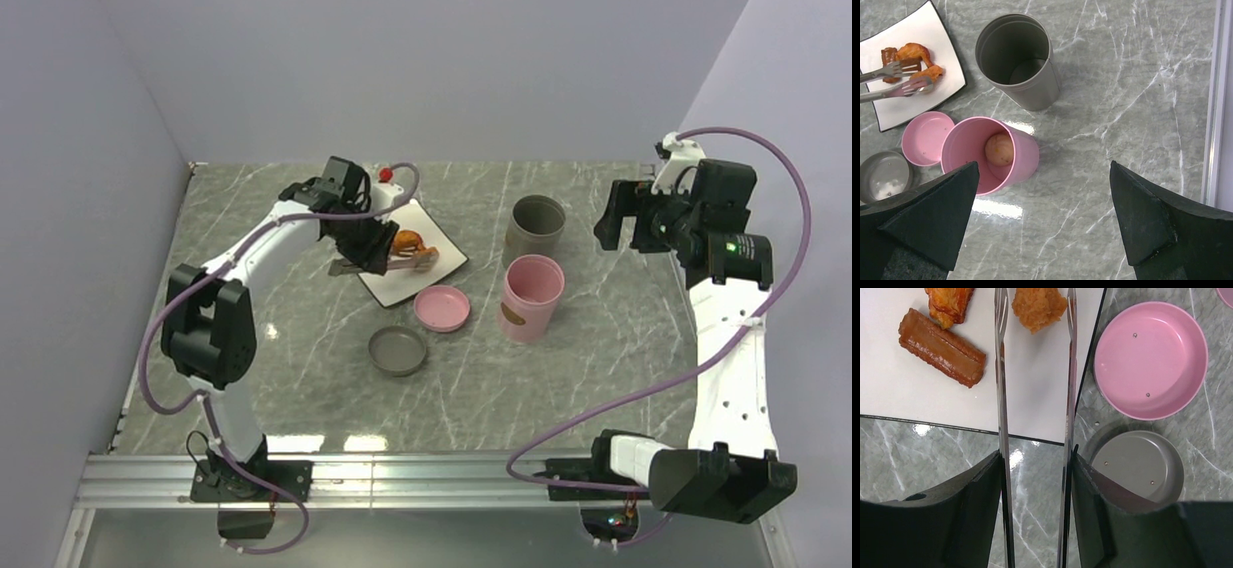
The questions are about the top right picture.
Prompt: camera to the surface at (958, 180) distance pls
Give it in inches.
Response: 4.7

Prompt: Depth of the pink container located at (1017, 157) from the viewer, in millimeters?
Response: 298

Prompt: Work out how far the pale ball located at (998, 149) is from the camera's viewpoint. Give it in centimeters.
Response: 42.5

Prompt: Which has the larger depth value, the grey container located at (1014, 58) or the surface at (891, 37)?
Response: surface at (891, 37)

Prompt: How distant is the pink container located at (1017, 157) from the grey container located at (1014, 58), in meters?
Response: 0.211

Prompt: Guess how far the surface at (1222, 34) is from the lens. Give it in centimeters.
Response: 42.0

